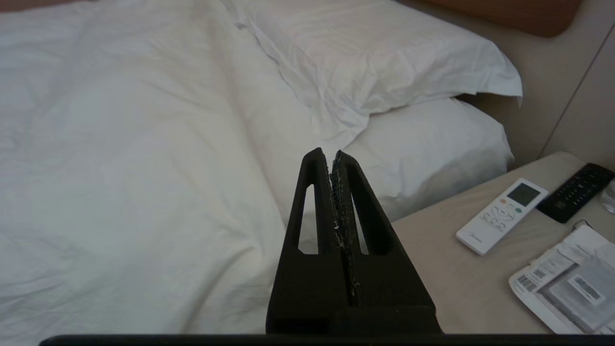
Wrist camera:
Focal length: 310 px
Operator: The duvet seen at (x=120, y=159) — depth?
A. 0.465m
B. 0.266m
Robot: A
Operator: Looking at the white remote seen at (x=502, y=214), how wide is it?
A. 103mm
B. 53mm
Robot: B
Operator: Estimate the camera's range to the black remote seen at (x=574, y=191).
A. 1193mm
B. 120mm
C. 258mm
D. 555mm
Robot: D
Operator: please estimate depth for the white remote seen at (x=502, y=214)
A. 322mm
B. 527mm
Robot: B
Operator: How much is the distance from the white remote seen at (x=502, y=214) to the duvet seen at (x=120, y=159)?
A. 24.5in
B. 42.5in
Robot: A
